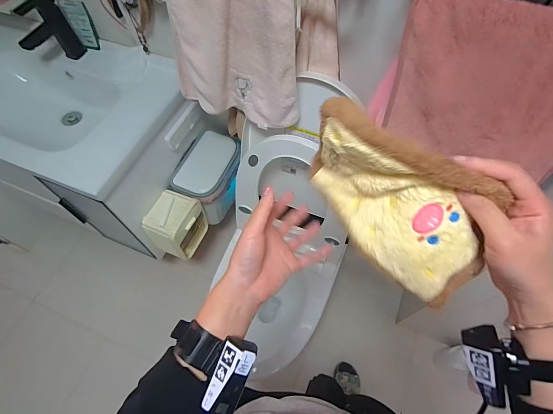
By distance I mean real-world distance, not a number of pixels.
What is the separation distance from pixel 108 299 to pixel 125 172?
0.983 meters

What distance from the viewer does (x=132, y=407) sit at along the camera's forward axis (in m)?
0.308

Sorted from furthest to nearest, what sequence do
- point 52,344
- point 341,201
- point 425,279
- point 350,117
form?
point 52,344, point 341,201, point 425,279, point 350,117

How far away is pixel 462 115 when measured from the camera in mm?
565

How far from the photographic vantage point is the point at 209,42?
2.131 feet

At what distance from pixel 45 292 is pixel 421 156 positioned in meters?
1.651

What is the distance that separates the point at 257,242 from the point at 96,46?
100.8cm

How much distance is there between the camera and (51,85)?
1028 mm

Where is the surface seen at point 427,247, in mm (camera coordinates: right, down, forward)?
(141, 38, 299)

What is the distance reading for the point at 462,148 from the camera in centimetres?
61.6

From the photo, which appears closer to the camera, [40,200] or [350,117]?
[350,117]

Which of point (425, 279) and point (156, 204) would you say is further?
point (156, 204)

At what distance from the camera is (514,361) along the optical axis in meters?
0.272

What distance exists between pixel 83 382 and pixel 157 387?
1406 millimetres

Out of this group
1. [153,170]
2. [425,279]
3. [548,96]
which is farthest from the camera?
[153,170]

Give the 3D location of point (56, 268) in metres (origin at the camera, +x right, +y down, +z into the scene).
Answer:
(-0.981, 0.276, 1.431)

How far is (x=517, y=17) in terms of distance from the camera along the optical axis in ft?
1.396

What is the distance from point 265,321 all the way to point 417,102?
898 millimetres

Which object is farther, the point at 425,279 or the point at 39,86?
the point at 39,86

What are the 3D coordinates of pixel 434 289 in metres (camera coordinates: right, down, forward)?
(0.153, 0.080, 0.311)

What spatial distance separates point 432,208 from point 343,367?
112.1 centimetres

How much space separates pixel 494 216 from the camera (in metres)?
0.261

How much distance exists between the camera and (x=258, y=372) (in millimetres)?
1026
